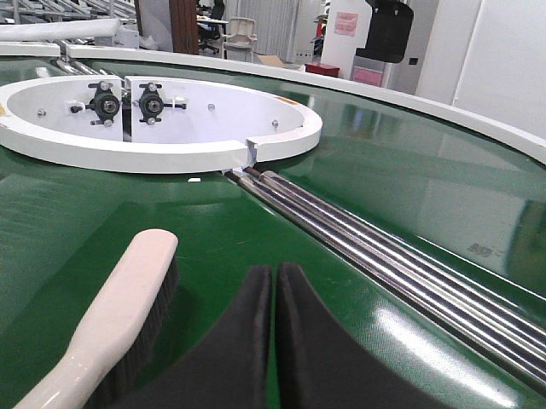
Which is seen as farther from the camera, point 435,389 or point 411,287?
point 411,287

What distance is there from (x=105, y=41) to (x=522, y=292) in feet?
6.29

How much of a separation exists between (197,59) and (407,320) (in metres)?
1.44

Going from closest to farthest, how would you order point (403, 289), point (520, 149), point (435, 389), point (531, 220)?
point (435, 389) < point (403, 289) < point (531, 220) < point (520, 149)

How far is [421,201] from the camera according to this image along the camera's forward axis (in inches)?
25.59

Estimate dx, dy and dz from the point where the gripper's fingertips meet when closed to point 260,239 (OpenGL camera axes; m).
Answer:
(-0.013, -0.026, -0.356)

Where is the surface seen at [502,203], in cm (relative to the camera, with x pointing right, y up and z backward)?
(37.3, -2.0, -68.5)

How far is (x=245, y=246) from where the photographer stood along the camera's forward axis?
1.508 feet

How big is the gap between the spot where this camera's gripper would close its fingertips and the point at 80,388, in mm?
141

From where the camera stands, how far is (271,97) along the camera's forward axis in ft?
3.46

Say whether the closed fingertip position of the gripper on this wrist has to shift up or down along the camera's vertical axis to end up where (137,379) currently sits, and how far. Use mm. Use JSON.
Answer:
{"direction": "down", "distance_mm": 100}

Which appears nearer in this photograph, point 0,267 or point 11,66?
point 0,267

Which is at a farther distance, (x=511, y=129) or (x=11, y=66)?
(x=11, y=66)

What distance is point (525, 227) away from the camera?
0.61 meters

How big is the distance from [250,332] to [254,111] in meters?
1.03

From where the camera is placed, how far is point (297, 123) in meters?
0.93

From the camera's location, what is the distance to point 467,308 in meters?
0.41

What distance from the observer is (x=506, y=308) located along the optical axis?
1.362 feet

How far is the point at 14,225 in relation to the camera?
1.452ft

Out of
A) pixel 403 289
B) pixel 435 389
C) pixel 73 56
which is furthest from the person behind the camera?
pixel 73 56

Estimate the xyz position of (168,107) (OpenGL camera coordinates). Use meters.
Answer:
(-0.271, 0.217, -1.101)

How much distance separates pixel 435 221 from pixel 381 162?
0.24m

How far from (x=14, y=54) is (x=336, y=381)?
5.086 feet

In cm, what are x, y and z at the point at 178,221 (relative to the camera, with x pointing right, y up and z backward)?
(-11.0, -3.6, -49.3)

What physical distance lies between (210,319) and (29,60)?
126.4 centimetres

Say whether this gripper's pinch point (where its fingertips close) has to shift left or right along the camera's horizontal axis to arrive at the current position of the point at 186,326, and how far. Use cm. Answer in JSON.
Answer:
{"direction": "left", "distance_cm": 6.9}

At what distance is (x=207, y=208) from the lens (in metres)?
0.53
